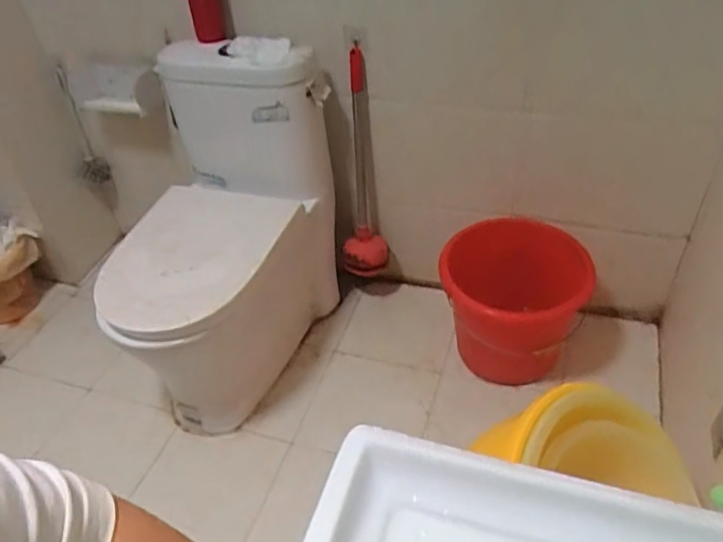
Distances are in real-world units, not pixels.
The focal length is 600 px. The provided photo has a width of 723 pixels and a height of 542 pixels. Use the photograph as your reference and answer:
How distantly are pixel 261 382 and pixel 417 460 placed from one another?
3.288ft

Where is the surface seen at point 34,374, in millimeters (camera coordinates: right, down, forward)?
(-897, 285, 1645)

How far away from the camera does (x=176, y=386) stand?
131.7 centimetres

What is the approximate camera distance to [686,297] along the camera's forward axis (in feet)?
4.765

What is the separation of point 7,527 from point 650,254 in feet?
4.735

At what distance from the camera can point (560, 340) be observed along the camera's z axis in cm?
136.4

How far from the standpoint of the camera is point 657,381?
146.8cm

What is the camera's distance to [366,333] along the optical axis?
172.8cm

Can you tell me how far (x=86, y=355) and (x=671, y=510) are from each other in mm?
1517

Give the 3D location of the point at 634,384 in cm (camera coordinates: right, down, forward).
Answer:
(66.5, 27.7, 146.0)

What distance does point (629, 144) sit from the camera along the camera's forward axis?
139.5cm

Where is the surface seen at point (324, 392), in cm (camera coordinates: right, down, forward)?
(-9.5, 31.4, 154.4)

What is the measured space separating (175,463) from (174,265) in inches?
21.17

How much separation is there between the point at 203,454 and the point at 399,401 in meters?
0.499

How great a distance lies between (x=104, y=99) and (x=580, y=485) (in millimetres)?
1177

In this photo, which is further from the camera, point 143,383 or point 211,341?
point 143,383

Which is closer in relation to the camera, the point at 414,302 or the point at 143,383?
the point at 143,383

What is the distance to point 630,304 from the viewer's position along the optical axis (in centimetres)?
149.3

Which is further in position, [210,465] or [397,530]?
[210,465]

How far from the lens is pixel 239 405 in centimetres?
140.9

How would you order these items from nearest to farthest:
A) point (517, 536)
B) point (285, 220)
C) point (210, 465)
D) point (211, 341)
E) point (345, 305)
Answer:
point (517, 536)
point (211, 341)
point (285, 220)
point (210, 465)
point (345, 305)

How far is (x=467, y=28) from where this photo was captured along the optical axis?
1232 millimetres

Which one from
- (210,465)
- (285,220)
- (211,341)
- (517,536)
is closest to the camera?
(517,536)
